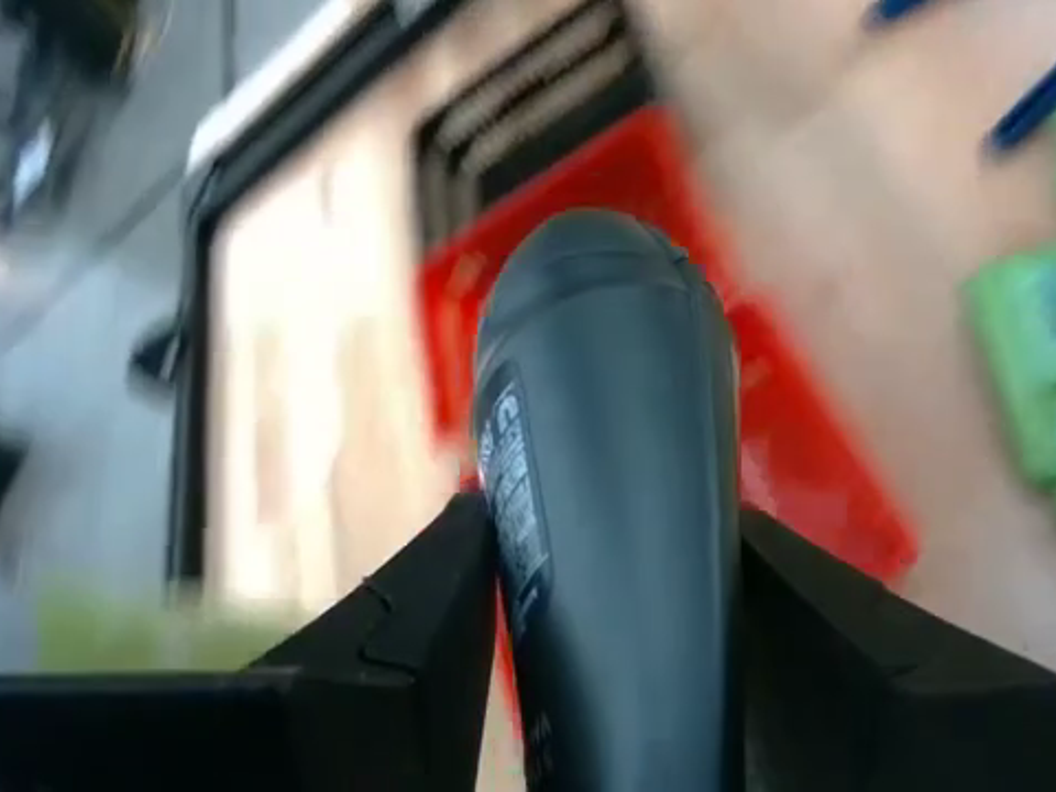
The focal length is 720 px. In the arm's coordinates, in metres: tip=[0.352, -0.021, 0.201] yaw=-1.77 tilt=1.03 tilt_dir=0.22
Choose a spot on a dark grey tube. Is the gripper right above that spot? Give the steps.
Dark grey tube: pixel (608, 375)
Spot straight below the gripper: (602, 526)
Offset right in the image ≈ 0.019 m
Offset up in the image ≈ 0.003 m
Image right, in the arm's axes = (cos(yaw), sin(yaw)) = (cos(-1.77), sin(-1.77)) = (-0.198, -0.980)
Image up, in the arm's axes = (-sin(yaw), cos(yaw)) = (0.980, -0.198)
Move = offset right * image right + offset up * image up = 0.019 * (-0.198, -0.980) + 0.003 * (0.980, -0.198) = (-0.001, -0.019) m
Target = tip + move = (0.352, -0.021) + (-0.001, -0.019) = (0.351, -0.040) m
Length of the move = sqrt((-0.001)^2 + (-0.019)^2) = 0.019 m
Lined up (within 0.02 m)? 0.019 < 0.02, so yes
